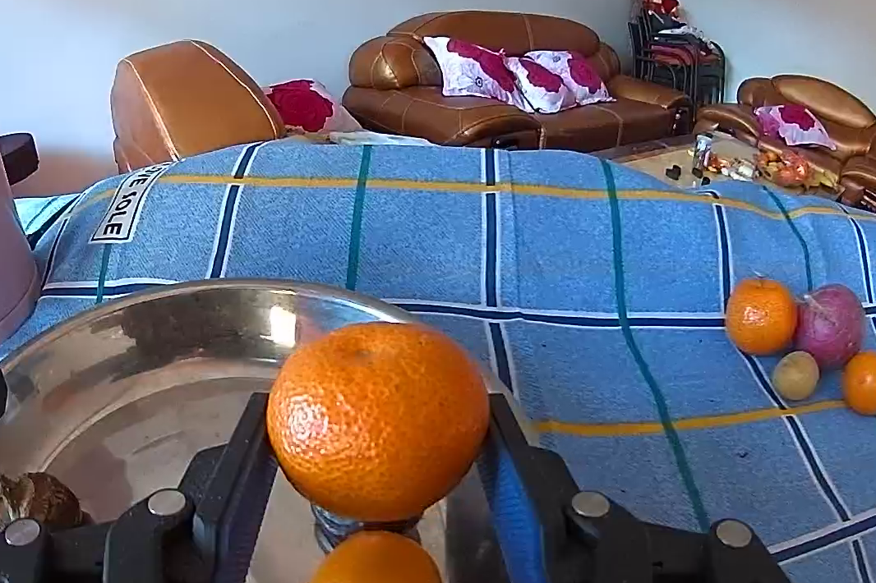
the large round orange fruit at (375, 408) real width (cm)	4
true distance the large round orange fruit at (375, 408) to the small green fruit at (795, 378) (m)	0.24
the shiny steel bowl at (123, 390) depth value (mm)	215
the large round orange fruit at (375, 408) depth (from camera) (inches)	4
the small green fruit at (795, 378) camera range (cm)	19
